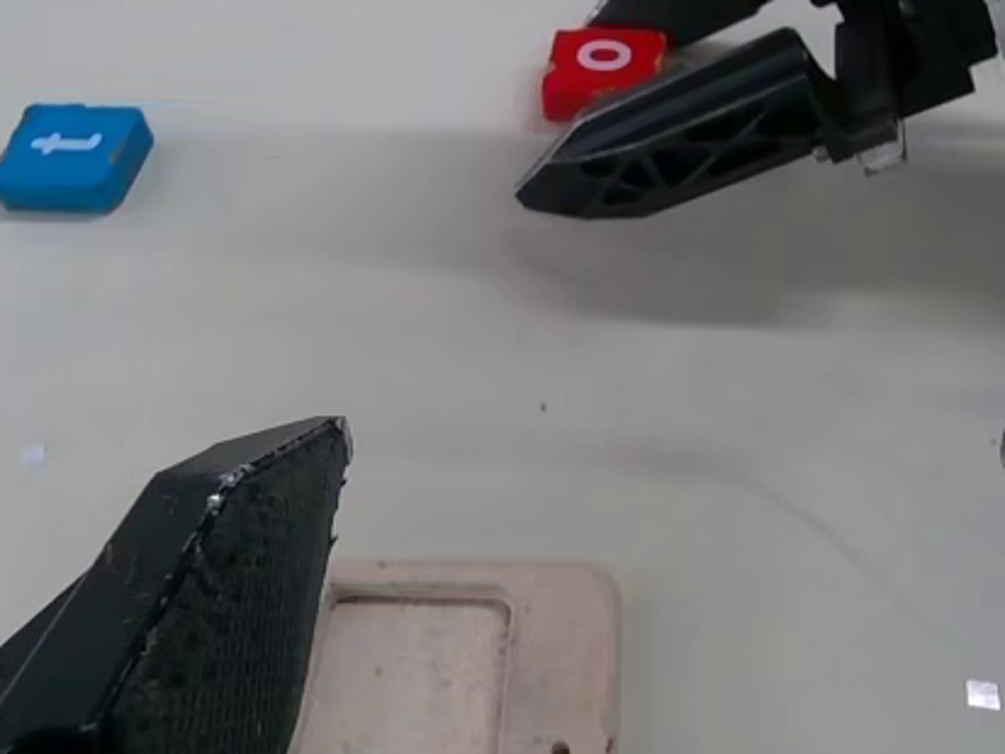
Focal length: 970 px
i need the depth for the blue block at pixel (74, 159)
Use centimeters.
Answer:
Around 23.8 cm.
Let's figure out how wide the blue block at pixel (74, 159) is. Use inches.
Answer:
About 1.3 in.
